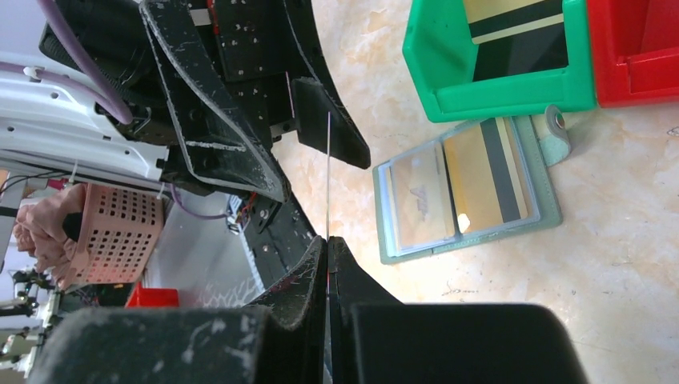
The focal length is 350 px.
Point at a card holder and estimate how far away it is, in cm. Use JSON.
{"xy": [465, 192], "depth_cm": 28.7}
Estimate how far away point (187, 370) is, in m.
0.030
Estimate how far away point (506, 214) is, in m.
0.259
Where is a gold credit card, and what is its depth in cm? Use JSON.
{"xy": [488, 180], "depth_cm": 27.5}
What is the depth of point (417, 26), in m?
0.263
